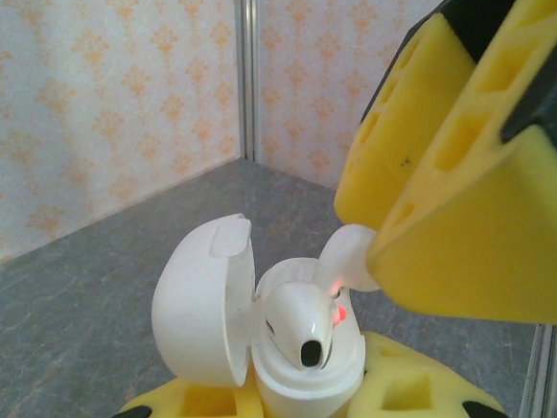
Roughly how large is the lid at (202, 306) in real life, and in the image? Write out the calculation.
True span ≈ 3.1 cm
Endpoints: (196, 383), (209, 222)
Span in the image = √((209 - 196)² + (383 - 222)²) = 162 px
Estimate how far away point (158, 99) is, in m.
0.726
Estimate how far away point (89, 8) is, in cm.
57.3
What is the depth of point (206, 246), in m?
0.069
